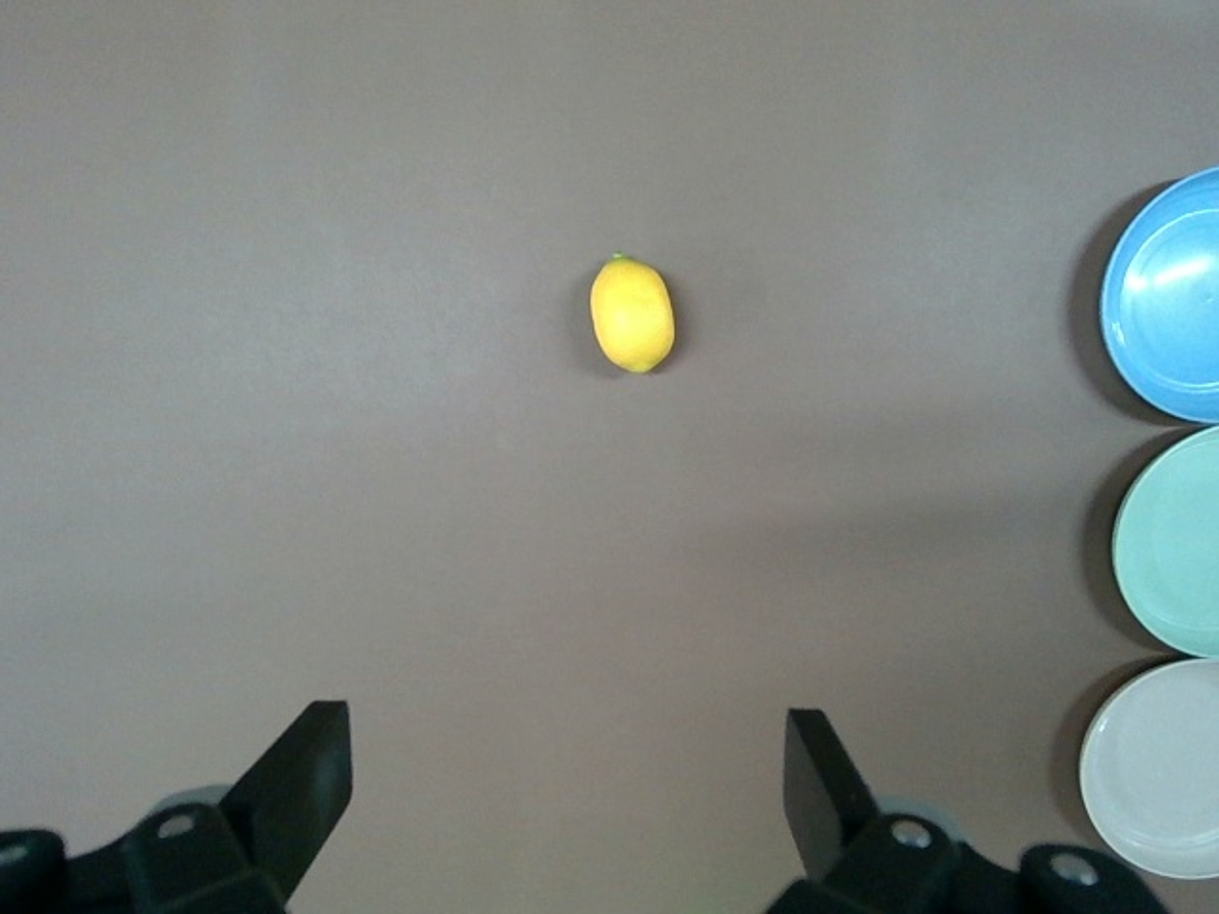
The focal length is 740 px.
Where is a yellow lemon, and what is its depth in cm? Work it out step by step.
Pixel: (633, 317)
Opposite edges: (621, 253), (644, 373)
Span in pixels = √((644 − 621)² + (373 − 253)²) = 122 px
True span ≈ 9.5 cm
Depth = focal length × true span ÷ span in pixels = 740 × 9.5 ÷ 122 = 57.6 cm
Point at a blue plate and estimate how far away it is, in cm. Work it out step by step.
Pixel: (1174, 294)
Opposite edges: (1159, 195), (1159, 408)
Span in pixels = 408 − 195 = 213 px
True span ≈ 16.5 cm
Depth = focal length × true span ÷ span in pixels = 740 × 16.5 ÷ 213 = 57.3 cm
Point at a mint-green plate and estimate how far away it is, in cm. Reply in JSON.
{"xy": [1178, 541], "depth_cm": 60.9}
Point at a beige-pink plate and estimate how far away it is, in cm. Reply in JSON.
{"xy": [1151, 770], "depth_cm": 63.6}
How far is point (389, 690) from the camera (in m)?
0.65
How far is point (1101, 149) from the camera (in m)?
0.58
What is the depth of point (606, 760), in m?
0.65
